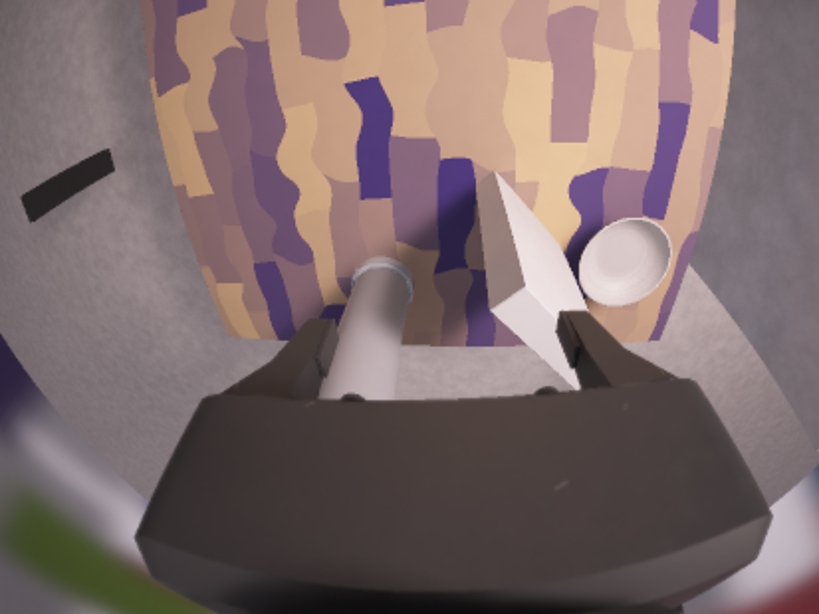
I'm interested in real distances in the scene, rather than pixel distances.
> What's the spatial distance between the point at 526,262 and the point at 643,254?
31.3 cm
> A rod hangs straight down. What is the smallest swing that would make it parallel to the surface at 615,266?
89°
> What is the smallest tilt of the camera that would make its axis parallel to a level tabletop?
51°
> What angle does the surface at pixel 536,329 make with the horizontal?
0°
